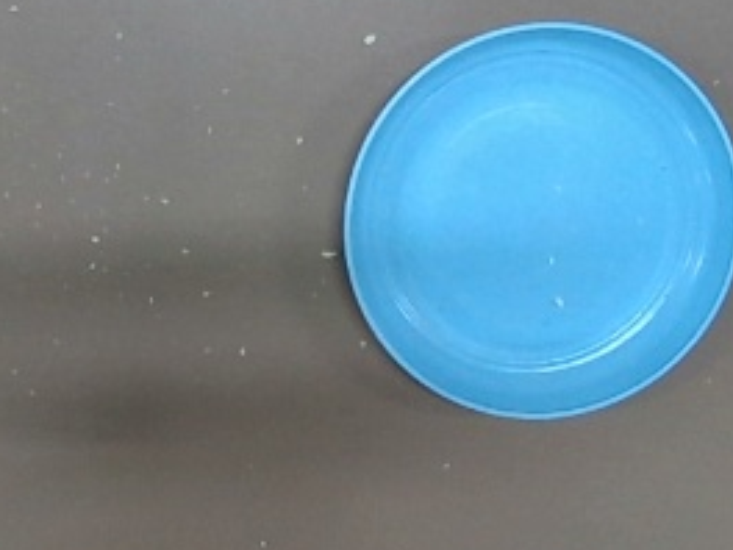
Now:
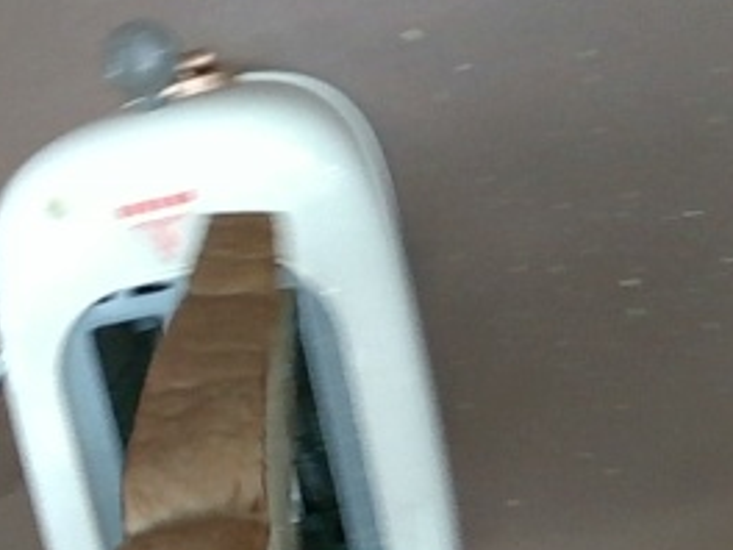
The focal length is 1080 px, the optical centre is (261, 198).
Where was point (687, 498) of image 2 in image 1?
[86, 436]
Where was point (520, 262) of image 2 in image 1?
[10, 190]
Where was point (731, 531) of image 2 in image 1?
[113, 476]
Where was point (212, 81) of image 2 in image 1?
out of view
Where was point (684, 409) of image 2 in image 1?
[106, 361]
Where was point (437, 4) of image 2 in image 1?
out of view
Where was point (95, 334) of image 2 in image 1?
out of view
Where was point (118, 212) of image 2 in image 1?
out of view
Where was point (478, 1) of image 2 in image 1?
out of view
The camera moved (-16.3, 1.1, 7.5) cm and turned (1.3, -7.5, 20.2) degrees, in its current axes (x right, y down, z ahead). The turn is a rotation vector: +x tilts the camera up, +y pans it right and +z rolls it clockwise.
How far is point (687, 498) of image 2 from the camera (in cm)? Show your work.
Same point in image 1: (86, 436)
Lens distortion: small
Without the rotation = (86, 436) rotated by (-1.3, 7.5, -20.2) degrees = (322, 481)
Disparity in x = 322 − 687 = -365 px
Pixels from centre = 322 − 261 = 61 px
Depth = (focal length × move right − pixels from centre × move ahead) ÷ disparity = (1080 × (-16.3) − 61 × 7.5) ÷ (-365) = (-17604 − 457.5) ÷ (-365) = -18061.5 ÷ (-365) = 49.5 cm
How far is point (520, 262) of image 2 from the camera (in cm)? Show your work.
Same point in image 1: (10, 190)
Lens distortion: small
Without the rotation = (10, 190) rotated by (-1.3, 7.5, -20.2) degrees = (169, 275)
Disparity in x = 169 − 520 = -351 px
Pixels from centre = 169 − 261 = -92 px
Depth = (focal length × move right − pixels from centre × move ahead) ÷ disparity = (1080 × (-16.3) − (-92) × 7.5) ÷ (-351) = (-17604 − (-690)) ÷ (-351) = -16914 ÷ (-351) = 48.2 cm
